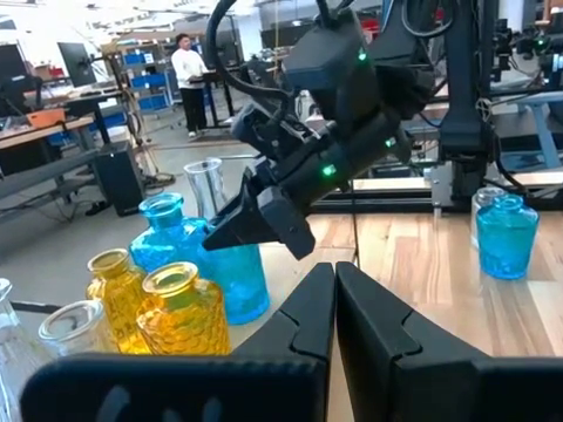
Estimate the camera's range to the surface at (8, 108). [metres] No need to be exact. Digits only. 3.51
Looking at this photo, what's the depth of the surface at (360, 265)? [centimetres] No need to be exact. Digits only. 54
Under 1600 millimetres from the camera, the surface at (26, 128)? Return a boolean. false
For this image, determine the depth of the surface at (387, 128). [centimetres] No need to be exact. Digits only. 33
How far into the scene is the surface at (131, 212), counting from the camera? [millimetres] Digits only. 3481
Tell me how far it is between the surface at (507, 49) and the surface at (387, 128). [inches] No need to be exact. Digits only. 78
